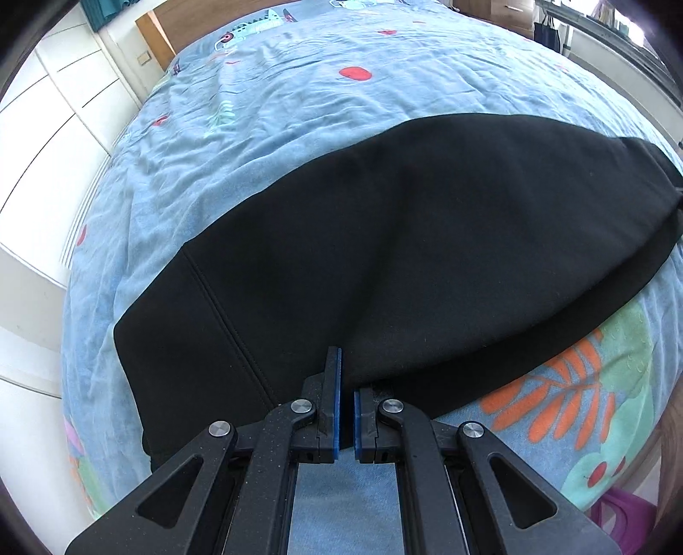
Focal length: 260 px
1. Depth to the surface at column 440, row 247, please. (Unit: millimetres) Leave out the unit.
137
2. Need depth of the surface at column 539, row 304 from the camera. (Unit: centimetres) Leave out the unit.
10.9
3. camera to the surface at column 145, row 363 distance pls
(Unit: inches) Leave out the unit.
6.1
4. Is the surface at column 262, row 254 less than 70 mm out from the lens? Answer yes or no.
no
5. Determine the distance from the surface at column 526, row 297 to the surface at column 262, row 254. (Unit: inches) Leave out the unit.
6.1
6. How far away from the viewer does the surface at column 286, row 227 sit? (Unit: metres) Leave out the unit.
0.162
